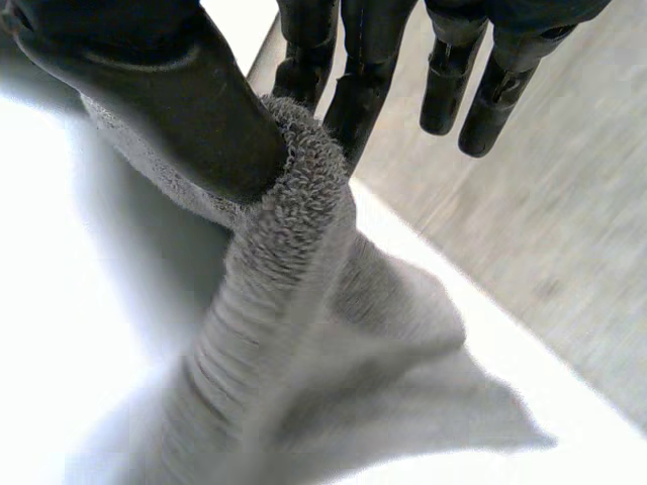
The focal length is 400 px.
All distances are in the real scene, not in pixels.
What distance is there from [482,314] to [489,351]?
0.089 m

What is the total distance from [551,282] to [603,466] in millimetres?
244

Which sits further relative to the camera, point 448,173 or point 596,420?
point 448,173

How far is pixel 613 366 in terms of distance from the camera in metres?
0.524

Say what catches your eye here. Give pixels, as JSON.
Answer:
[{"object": "towel", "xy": [294, 233]}]

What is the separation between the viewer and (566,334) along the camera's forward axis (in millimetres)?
556

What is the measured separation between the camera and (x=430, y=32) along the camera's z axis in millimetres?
682

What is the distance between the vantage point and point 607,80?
0.531 meters

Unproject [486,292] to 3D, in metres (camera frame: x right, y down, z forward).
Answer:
(0.262, 0.084, 0.623)

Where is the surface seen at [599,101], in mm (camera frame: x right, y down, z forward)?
(380, -187, 536)

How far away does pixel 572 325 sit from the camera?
552 millimetres

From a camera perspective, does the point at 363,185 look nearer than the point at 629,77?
No

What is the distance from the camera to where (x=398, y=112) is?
719 mm

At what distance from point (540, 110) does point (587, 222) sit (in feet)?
0.578

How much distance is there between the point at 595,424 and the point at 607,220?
0.850 feet

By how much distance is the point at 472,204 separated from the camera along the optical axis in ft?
2.094

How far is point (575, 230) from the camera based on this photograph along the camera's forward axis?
0.552m
